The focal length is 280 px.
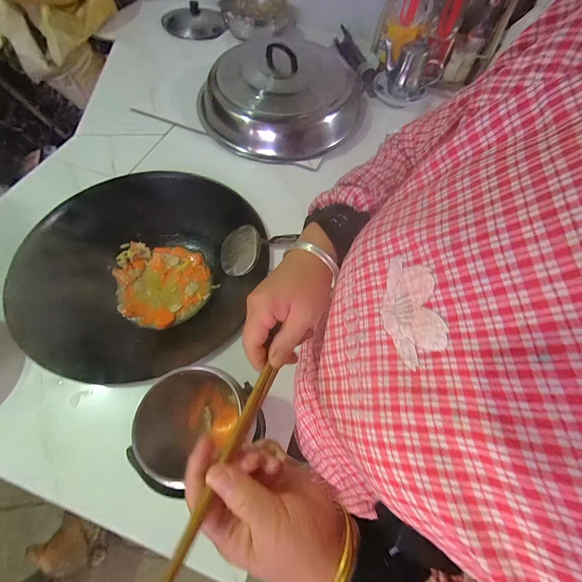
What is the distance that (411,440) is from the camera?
0.549ft

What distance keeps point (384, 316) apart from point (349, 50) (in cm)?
119.0

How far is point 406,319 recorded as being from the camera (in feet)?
0.651

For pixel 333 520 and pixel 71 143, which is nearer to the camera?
pixel 333 520

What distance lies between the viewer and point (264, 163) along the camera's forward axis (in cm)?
77.3

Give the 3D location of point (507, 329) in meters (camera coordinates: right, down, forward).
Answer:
(0.113, 0.020, 0.147)

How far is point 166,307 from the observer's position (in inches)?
26.95

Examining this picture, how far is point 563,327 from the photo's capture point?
5.08 inches

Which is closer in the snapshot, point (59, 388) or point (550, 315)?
point (550, 315)

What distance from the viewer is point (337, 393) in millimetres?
233

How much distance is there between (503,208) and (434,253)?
43 millimetres

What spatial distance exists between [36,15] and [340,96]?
131.2 cm

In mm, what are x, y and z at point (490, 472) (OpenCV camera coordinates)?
(101, 92, 143)

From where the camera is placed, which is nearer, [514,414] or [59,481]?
[514,414]

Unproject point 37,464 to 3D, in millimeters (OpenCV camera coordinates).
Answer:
(-383, 261, 423)

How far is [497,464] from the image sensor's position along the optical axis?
14.0cm

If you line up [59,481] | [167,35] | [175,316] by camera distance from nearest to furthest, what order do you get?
[59,481], [175,316], [167,35]

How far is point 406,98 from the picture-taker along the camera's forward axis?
92.5 centimetres

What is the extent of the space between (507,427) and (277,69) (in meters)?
0.997

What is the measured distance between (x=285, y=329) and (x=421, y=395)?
12.6cm

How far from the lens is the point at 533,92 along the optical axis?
17.2cm

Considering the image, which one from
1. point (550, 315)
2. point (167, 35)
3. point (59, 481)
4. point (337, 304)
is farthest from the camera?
point (167, 35)

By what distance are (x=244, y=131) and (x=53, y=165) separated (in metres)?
0.502
